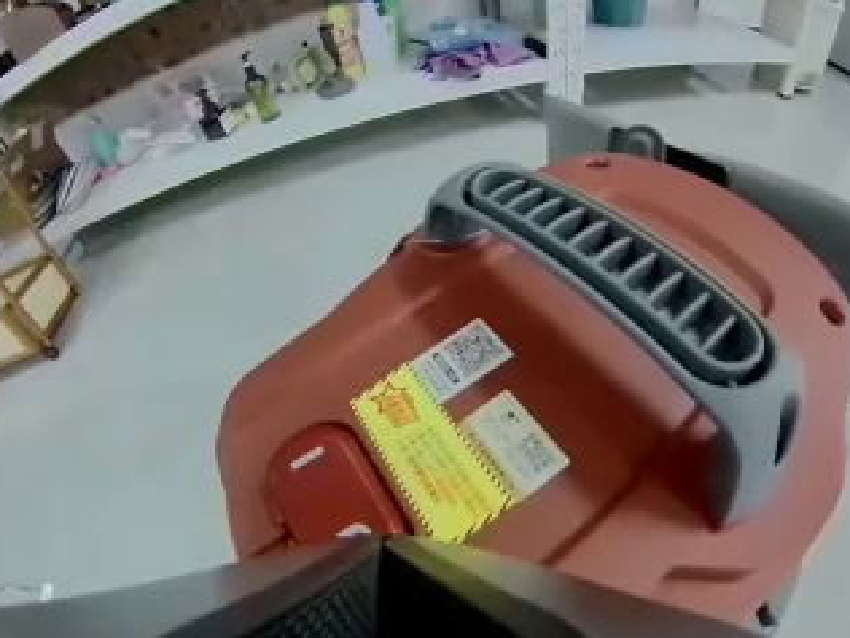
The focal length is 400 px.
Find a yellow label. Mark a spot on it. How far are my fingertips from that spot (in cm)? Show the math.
Where the fingertips would meet: pixel (365, 544), depth ≈ 10.7 cm
Yellow label: pixel (442, 477), depth ≈ 12.1 cm
Ahead = object depth - fingertip depth = 12.1 - 10.7 = 1.4 cm
Right of the fingertips ≈ 2.3 cm
Down from the fingertips ≈ -1.5 cm
Distance = √(ahead² + right² + down²) = √(1.4² + 2.3² + (-1.5)²) = 3.1 cm
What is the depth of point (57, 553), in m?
0.571
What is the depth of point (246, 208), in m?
1.033
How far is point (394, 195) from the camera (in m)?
0.917
